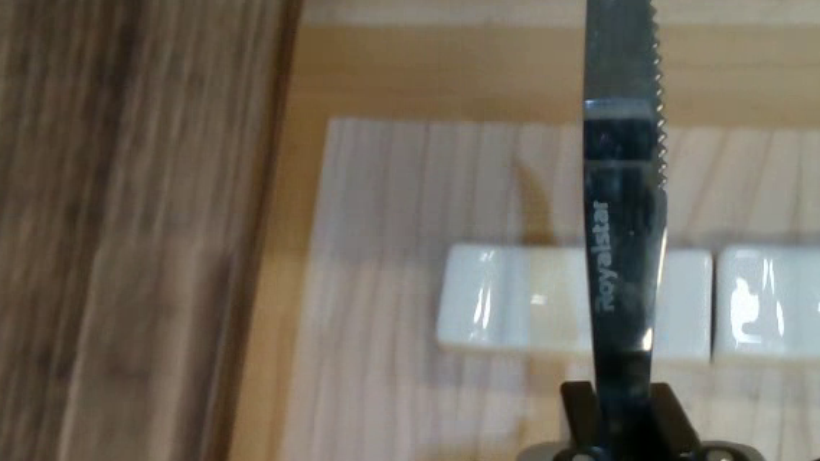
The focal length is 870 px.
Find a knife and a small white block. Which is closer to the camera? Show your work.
Knife: at (623, 95), depth ~ 16.3 cm
Small white block: at (793, 303), depth ~ 33.3 cm
Compare the depths: 16.3 < 33.3
Closer: knife
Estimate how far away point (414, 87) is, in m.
0.374
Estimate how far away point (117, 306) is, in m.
0.281
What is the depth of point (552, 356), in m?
0.361
